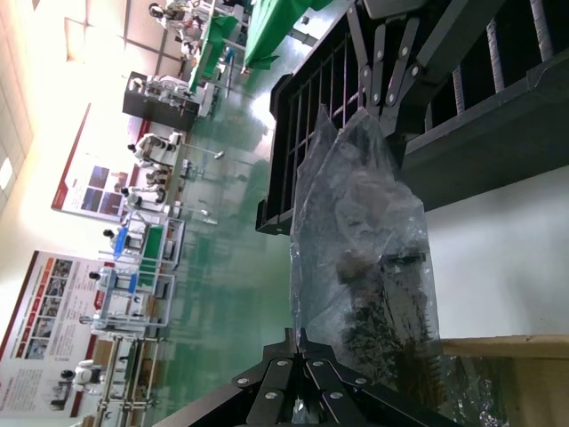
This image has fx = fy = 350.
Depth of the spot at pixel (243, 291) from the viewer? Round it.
3.35 metres.

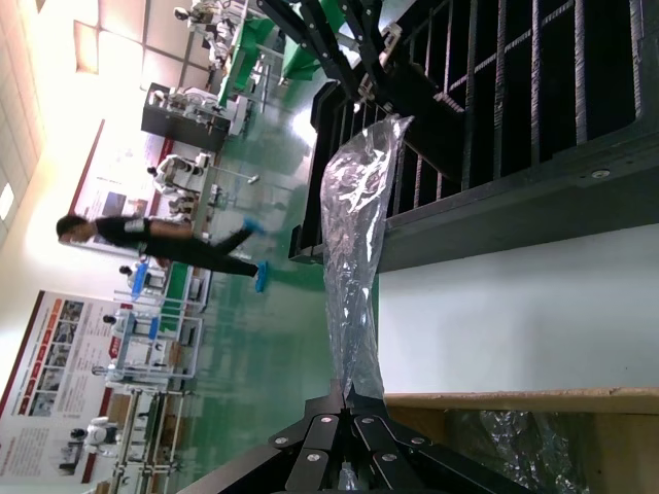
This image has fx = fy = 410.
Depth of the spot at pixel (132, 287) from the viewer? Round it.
6.48 metres.

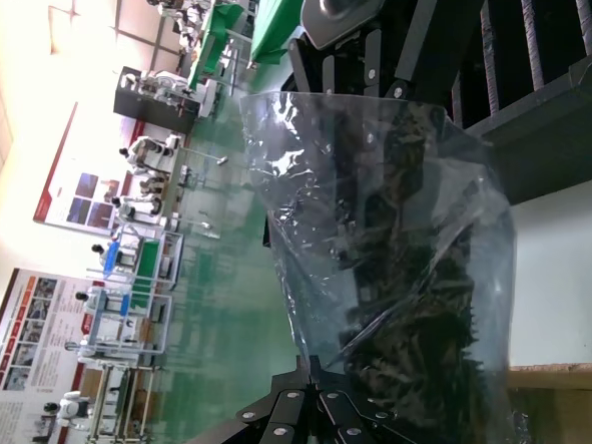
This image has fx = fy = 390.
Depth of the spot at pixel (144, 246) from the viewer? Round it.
6.42 metres.

